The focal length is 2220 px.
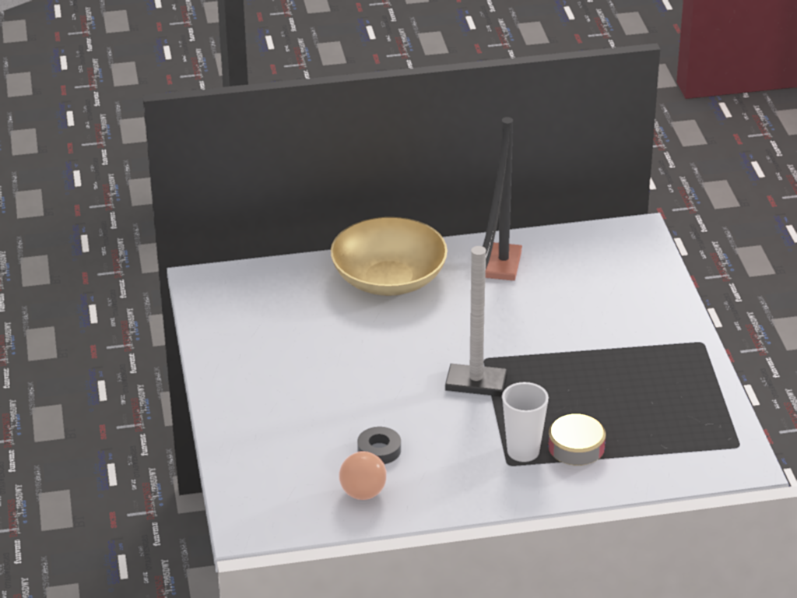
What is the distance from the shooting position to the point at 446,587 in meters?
2.97

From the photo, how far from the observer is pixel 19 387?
443.4 centimetres

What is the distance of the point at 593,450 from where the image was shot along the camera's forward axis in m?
3.32

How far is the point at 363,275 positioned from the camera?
12.161 feet

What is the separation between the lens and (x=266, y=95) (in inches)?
144.95

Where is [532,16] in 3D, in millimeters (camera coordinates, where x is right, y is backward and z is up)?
(336, -5571, 707)

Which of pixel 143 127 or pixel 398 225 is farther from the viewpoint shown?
pixel 143 127

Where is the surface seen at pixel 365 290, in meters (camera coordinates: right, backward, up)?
(-0.054, -3.626, 0.015)

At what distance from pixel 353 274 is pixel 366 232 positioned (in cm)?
8.9

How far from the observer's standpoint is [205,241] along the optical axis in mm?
3838

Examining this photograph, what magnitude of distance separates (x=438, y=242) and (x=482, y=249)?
388 millimetres

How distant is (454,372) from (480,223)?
1.658 ft

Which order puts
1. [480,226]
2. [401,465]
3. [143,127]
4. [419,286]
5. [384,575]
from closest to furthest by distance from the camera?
[384,575] → [401,465] → [419,286] → [480,226] → [143,127]

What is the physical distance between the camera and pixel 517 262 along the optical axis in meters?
3.72

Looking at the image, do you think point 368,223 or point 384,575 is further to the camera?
point 368,223

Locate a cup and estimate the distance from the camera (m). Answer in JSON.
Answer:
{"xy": [524, 419], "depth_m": 3.278}

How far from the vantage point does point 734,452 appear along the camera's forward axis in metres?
3.35

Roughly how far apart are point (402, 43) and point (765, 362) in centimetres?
144.7
